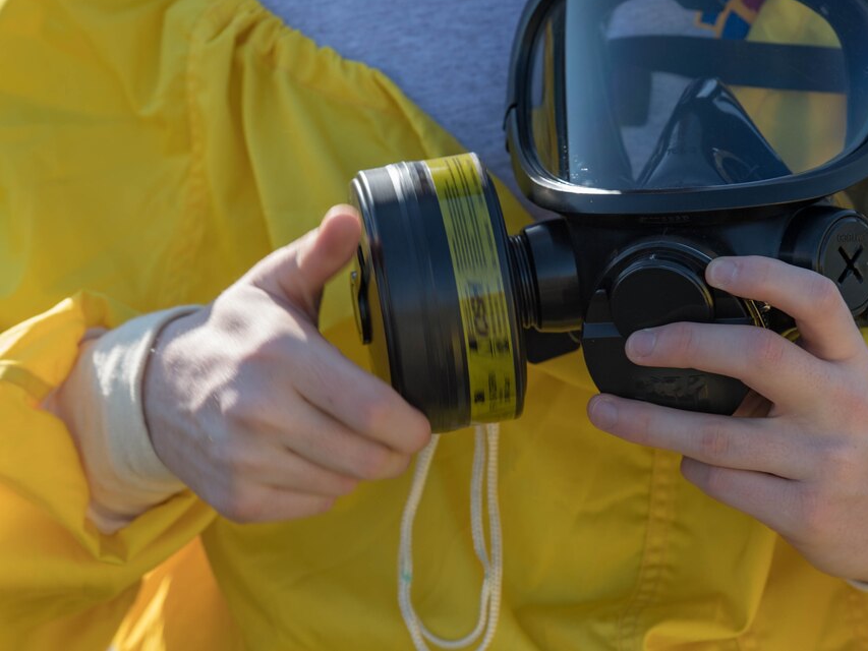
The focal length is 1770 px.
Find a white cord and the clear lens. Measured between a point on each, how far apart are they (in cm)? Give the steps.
White cord: at (478, 541), depth: about 71.7 cm
Clear lens: at (706, 70), depth: about 67.7 cm
Gap across the image: about 20.7 cm
Depth gap = 71.7 - 67.7 = 4.0 cm
Distance = sqrt(gap across the image^2 + depth gap^2) = sqrt(20.7^2 + 4.0^2) = 21.1 cm
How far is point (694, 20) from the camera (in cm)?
69.7
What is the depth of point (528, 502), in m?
0.742
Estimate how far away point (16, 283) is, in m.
0.738
